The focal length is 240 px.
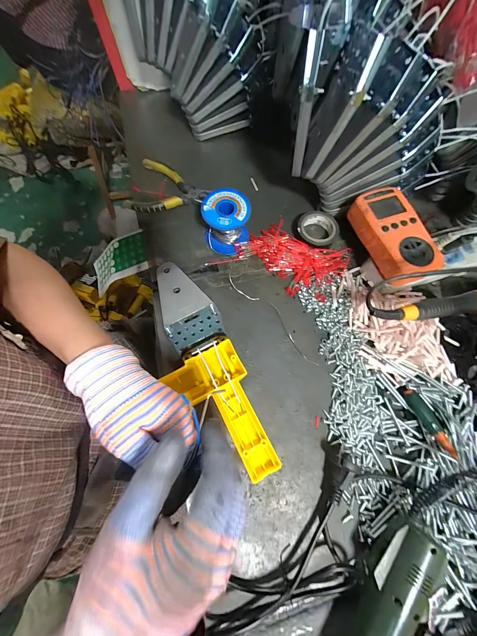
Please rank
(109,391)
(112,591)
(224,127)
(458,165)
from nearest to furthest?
(112,591) < (109,391) < (458,165) < (224,127)

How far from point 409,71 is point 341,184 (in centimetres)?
11.8

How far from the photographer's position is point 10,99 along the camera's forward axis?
120.5cm

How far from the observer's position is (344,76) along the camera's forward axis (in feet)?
0.80

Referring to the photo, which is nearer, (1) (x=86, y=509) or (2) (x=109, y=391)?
(2) (x=109, y=391)

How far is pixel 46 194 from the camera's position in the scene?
129.6 centimetres

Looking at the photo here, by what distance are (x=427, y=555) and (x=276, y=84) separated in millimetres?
593

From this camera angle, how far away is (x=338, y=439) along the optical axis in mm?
285

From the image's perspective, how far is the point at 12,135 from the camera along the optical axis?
4.163 feet

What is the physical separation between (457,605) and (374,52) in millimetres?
515

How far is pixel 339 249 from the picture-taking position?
364mm

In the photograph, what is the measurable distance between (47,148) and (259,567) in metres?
1.86

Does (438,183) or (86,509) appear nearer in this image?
(86,509)

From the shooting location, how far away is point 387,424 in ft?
0.95

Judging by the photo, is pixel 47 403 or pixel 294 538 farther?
pixel 294 538

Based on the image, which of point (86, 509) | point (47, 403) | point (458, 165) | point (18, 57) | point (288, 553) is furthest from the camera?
point (18, 57)

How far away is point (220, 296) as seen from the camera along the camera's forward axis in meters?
0.33

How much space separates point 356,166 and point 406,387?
279mm

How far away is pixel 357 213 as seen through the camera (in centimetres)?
31.8

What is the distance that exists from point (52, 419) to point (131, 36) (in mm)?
539

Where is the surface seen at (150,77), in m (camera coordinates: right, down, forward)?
(-0.159, -0.436, 0.436)

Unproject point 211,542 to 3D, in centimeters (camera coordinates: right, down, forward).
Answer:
(-1.4, 12.0, 12.8)

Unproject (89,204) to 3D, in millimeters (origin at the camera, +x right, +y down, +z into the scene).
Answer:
(-794, -607, 1285)
